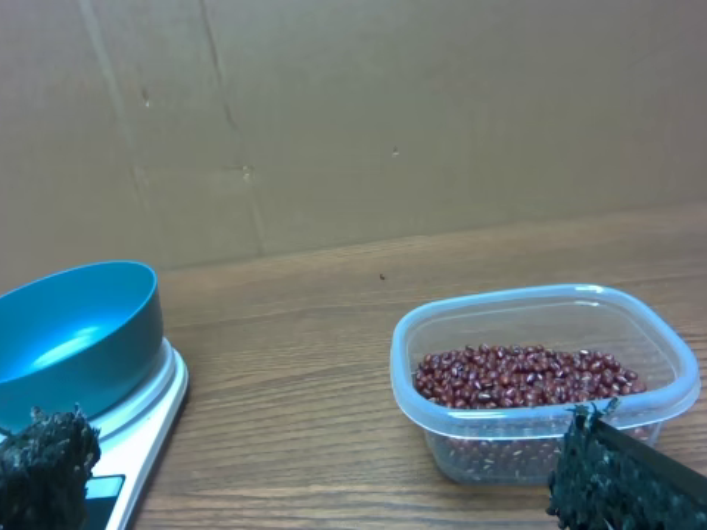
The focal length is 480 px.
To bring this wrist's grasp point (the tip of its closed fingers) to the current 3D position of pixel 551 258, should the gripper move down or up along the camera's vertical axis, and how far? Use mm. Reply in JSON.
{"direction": "up", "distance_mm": 42}

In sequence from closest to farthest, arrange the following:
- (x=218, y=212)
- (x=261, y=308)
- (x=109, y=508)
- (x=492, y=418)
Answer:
(x=492, y=418) < (x=109, y=508) < (x=261, y=308) < (x=218, y=212)

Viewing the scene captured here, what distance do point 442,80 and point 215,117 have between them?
27.1 cm

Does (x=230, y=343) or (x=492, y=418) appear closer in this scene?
(x=492, y=418)

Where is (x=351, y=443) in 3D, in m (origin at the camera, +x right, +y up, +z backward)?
(-0.002, -0.124, -0.332)

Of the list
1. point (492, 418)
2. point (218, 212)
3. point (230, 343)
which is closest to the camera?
point (492, 418)

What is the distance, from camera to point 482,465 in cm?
26.4

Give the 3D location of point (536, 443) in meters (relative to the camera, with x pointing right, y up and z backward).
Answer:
(0.092, -0.090, -0.244)

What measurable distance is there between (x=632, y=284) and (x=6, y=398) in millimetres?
505

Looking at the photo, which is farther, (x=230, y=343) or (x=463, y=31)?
(x=463, y=31)

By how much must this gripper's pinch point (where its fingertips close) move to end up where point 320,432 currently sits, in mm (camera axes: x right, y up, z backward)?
(-20, -87, -251)

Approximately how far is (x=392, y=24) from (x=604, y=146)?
0.937 feet

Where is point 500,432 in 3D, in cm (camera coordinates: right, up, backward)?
(7.2, -8.2, -23.8)

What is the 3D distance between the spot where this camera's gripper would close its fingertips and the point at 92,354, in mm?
266

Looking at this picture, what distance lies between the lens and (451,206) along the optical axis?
61.1 cm

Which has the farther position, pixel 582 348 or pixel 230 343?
pixel 230 343

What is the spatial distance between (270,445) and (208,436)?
53mm

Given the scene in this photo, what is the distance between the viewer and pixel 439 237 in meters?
0.609

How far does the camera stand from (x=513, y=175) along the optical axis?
0.591 metres

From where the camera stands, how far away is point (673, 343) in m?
0.263

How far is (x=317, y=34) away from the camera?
20.86 inches

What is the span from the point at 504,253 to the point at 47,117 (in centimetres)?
57.7

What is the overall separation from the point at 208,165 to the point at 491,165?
35.1 centimetres

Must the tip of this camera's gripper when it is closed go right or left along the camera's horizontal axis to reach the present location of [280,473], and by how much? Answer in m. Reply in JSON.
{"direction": "left", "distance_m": 0.045}

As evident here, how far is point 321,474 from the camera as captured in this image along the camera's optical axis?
31.1cm

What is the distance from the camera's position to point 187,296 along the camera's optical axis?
0.575m

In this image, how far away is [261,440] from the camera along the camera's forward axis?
34.5cm
